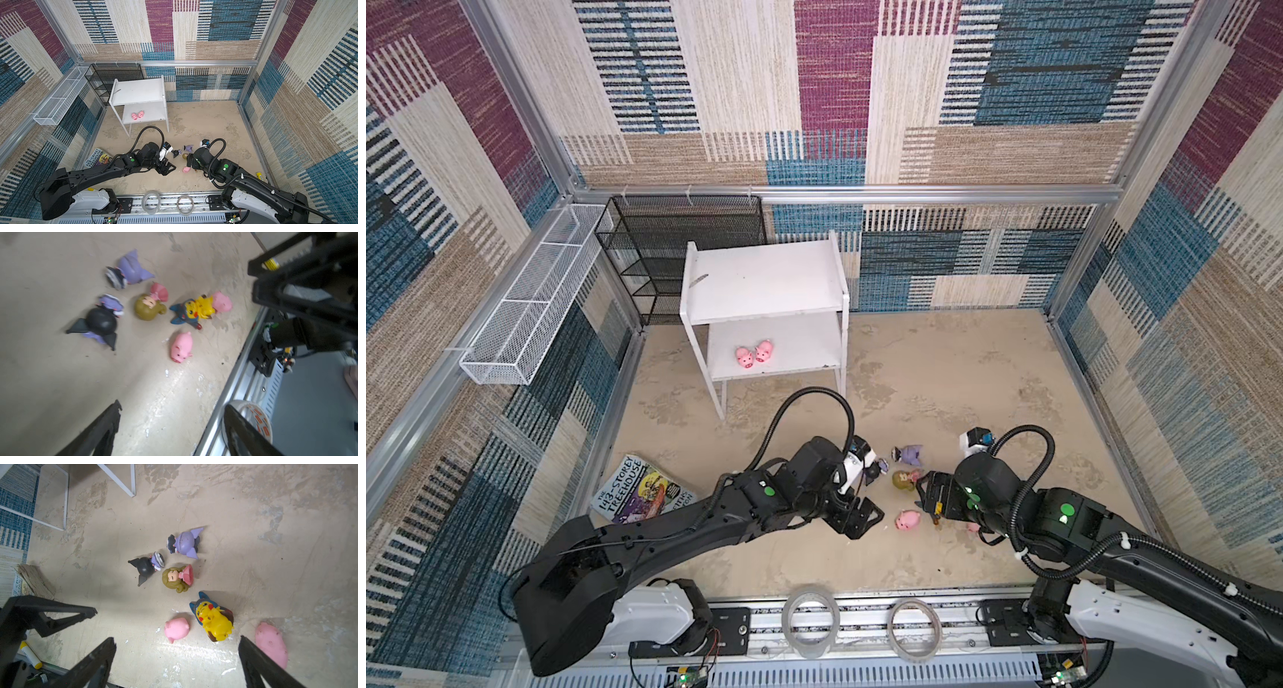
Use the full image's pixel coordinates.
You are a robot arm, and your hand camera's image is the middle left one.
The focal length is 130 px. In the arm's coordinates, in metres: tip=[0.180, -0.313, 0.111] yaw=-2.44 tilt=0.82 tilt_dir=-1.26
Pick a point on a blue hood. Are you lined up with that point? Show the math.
Blue hood: pixel (181, 313)
Going straight down, the gripper lands at: (144, 396)
Offset right in the image: about 0.049 m
Offset up in the image: about 0.122 m
Image right, in the arm's axes = (cos(yaw), sin(yaw)) = (cos(-2.44), sin(-2.44)) = (-0.764, -0.645)
Image up, in the arm's axes = (-sin(yaw), cos(yaw)) = (0.645, -0.764)
Move = offset right * image right + offset up * image up = 0.049 * (-0.764, -0.645) + 0.122 * (0.645, -0.764) = (0.041, -0.125) m
Target = tip + move = (0.180, -0.313) + (0.041, -0.125) = (0.221, -0.438) m
Length of the move = sqrt(0.041^2 + (-0.125)^2) = 0.132 m
Lined up (within 0.02 m)? 0.132 >= 0.02, so no
